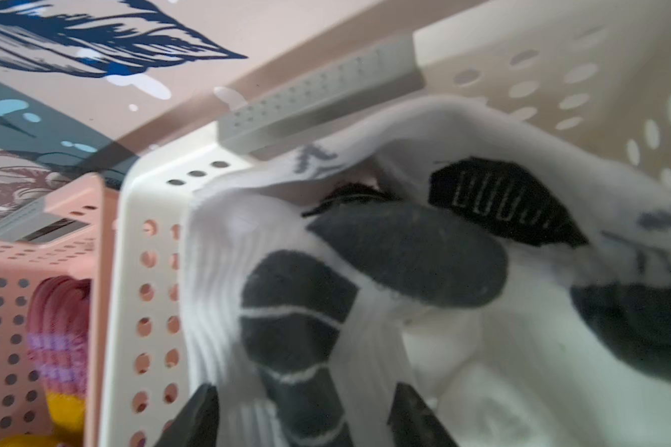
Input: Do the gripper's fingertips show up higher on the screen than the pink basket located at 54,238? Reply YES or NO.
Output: NO.
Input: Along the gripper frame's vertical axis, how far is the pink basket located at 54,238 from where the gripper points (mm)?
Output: Down by 48 millimeters.
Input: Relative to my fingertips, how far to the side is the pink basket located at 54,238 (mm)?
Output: Left by 193 millimeters.
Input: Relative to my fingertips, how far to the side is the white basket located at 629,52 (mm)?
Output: Right by 88 millimeters.
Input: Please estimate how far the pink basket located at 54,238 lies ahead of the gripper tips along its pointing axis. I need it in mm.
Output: 159 millimeters.
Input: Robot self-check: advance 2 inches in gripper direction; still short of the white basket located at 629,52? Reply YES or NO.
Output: NO.
